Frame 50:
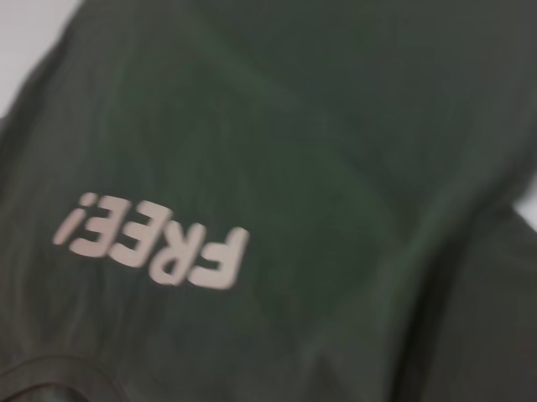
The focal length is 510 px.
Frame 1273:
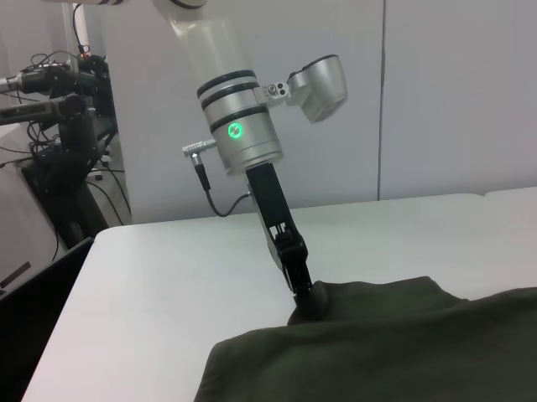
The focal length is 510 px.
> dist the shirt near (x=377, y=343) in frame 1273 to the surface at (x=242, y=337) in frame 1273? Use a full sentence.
As the crow flies, the shirt near (x=377, y=343) in frame 1273 to the surface at (x=242, y=337) in frame 1273 is 11.5 cm.
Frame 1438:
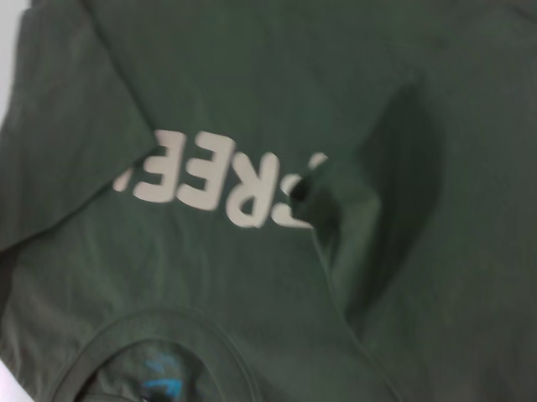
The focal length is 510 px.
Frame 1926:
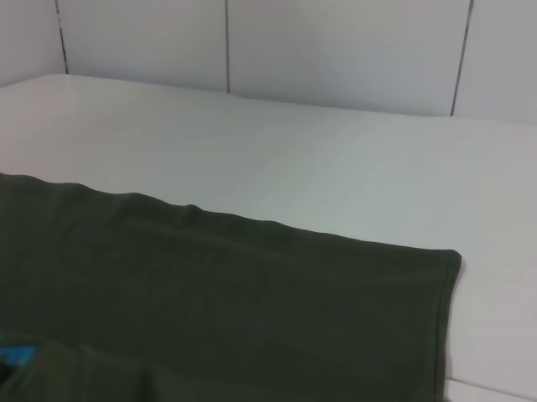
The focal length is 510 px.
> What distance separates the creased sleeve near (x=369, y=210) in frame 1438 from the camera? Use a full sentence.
Seen from the camera, the creased sleeve near (x=369, y=210) in frame 1438 lies at a depth of 26.4 cm.
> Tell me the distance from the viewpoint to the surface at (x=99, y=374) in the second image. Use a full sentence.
The distance between the lens and the surface at (x=99, y=374) in the second image is 43.5 cm.
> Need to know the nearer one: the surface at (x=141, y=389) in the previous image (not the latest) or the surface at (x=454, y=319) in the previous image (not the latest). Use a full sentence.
When the surface at (x=141, y=389) in the previous image (not the latest) and the surface at (x=454, y=319) in the previous image (not the latest) are compared by distance to the camera, the closer is the surface at (x=454, y=319) in the previous image (not the latest).
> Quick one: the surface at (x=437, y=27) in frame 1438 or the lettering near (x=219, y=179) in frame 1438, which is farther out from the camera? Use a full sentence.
Between the lettering near (x=219, y=179) in frame 1438 and the surface at (x=437, y=27) in frame 1438, the object deeper in the scene is the lettering near (x=219, y=179) in frame 1438.
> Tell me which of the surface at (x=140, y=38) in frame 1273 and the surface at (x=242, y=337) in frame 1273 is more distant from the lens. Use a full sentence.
Of the surface at (x=140, y=38) in frame 1273 and the surface at (x=242, y=337) in frame 1273, the one farther from the camera is the surface at (x=140, y=38) in frame 1273.
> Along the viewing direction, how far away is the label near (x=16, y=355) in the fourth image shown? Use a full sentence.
The image puts the label near (x=16, y=355) in the fourth image shown at a depth of 32.3 cm.
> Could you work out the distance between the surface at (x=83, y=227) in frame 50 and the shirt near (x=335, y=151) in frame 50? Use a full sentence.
The vector from the surface at (x=83, y=227) in frame 50 to the shirt near (x=335, y=151) in frame 50 has a length of 21.7 cm.
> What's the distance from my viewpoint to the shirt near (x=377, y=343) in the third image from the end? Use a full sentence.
The range from the camera to the shirt near (x=377, y=343) in the third image from the end is 43.3 cm.
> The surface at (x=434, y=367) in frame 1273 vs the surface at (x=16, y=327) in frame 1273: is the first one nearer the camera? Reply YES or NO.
YES
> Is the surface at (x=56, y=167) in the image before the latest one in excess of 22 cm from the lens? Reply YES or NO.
YES
